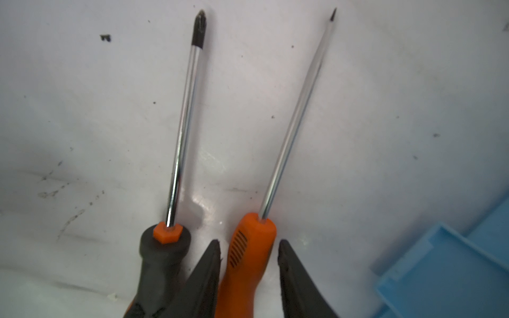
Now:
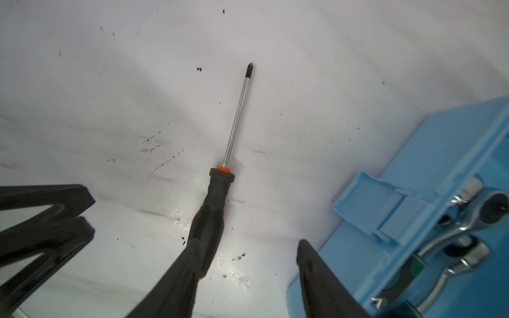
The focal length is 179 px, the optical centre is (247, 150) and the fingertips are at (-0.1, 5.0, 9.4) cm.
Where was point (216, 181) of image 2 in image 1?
[150, 266]
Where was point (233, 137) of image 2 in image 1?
[181, 170]
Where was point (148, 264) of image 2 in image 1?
out of view
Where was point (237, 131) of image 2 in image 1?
[190, 154]
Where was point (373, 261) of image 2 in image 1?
out of view
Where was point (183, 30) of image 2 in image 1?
out of view
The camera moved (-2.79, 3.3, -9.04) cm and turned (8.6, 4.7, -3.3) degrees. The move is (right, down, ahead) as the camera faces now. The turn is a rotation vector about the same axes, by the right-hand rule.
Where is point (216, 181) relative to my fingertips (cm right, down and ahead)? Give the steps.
In image 1: (150, 266)
Lens distortion: small
Without the rotation = (150, 266) rotated by (-8.6, -4.7, 3.3) degrees = (108, 309)
Disparity in y = 309 - 181 = 128 px
Pixels from centre = 309 - 150 = 159 px
Depth = (focal length * move down - pixels from centre * move ahead) / disparity = (179 * 3.3 - 159 * (-9.04)) / 128 = (590.7 - (-1437.36)) / 128 = 2028.06 / 128 = 15.8 cm
Right of the camera ~ -2.7 cm
Down from the camera ~ 2.6 cm
From the fingertips = (right, down, depth) - fingertips = (-2.7, 2.6, 15.8) - (-0.1, 5.0, 9.4) = (-2.6, -2.4, 6.4) cm
Between the fingers? no
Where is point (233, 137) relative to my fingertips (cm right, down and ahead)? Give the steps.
In image 1: (181, 170)
Lens distortion: small
Without the rotation = (181, 170) rotated by (-8.6, -4.7, 3.3) degrees = (160, 195)
Disparity in x = 160 - 233 = -73 px
Pixels from centre = 160 - 247 = -87 px
Depth = (focal length * move right - pixels from centre * move ahead) / disparity = (179 * (-2.79) - (-87) * (-9.04)) / (-73) = (-499.41 - 786.48) / (-73) = -1285.89 / (-73) = 17.6 cm
Right of the camera = (x - centre x) * depth / focal length = (233 - 247) * 17.6 / 179 = -1.4 cm
Down from the camera = (y - centre y) * depth / focal length = (137 - 150) * 17.6 / 179 = -1.3 cm
From the fingertips = (right, down, depth) - fingertips = (-1.4, -1.3, 17.6) - (-0.1, 5.0, 9.4) = (-1.3, -6.3, 8.2) cm
Between the fingers? no
